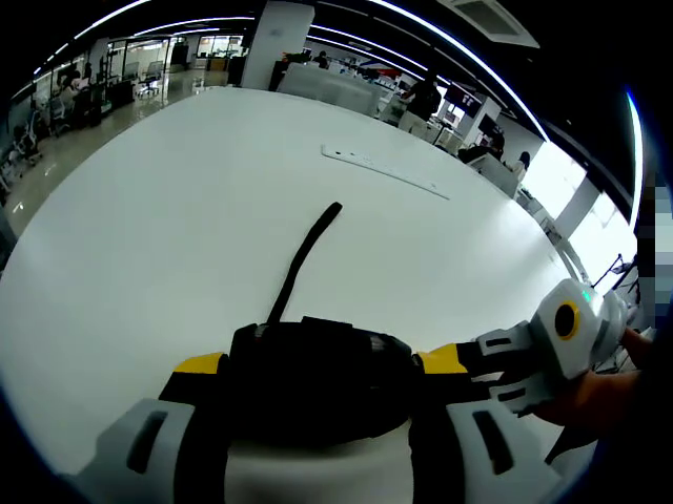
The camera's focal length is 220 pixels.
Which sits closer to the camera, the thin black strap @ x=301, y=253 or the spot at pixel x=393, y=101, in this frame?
the thin black strap @ x=301, y=253
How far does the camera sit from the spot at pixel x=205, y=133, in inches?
~12.1 in
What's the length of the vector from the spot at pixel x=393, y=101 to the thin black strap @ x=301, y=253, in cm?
~318.7 cm
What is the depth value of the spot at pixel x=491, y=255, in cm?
~34.7 cm
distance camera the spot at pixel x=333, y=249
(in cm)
~21.8 cm
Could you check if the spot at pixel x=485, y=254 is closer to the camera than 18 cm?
nope
